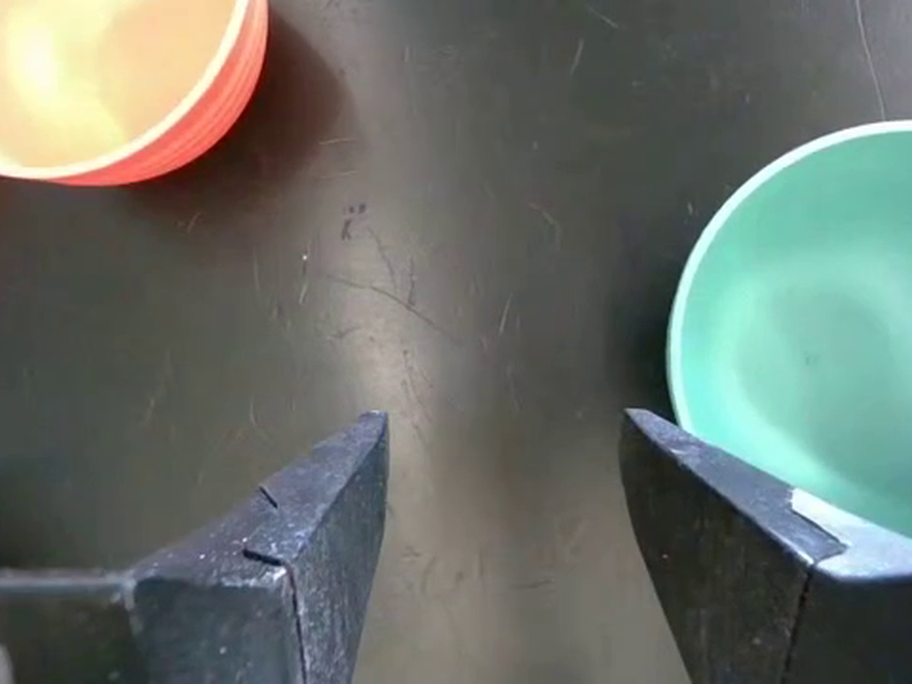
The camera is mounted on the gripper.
### Which direction in the image, down or up, should the plain orange-red round bowl near 65,92 be moved toward the teal bowl near 871,348? Format: JSON
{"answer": "down"}

### Sideways direction to move the gripper toward the plain orange-red round bowl near 65,92? Format: JSON
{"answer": "left"}

### Looking at this wrist camera image, in which direction, left or right, would the teal bowl near 871,348 have to be shifted to sit in line with the gripper? Format: JSON
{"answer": "left"}

